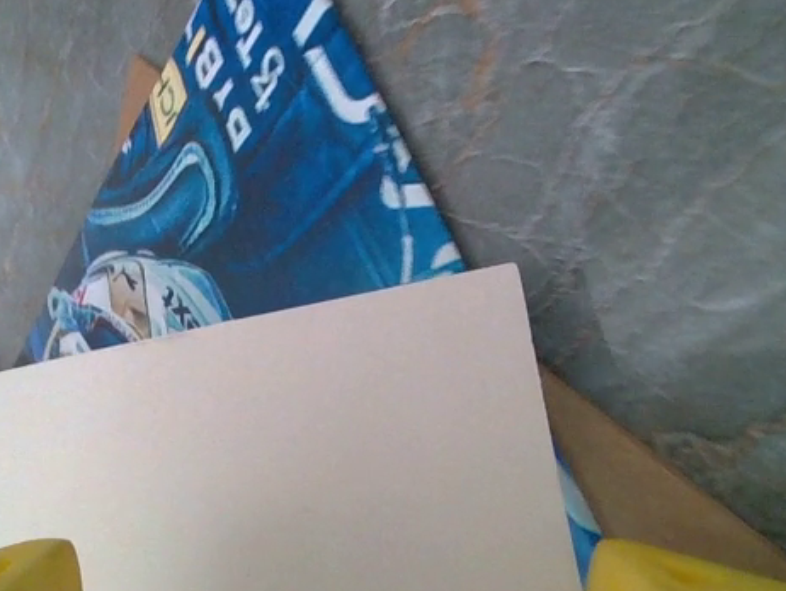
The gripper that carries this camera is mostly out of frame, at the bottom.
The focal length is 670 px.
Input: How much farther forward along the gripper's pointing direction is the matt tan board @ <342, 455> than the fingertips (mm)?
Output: about 34 millimetres
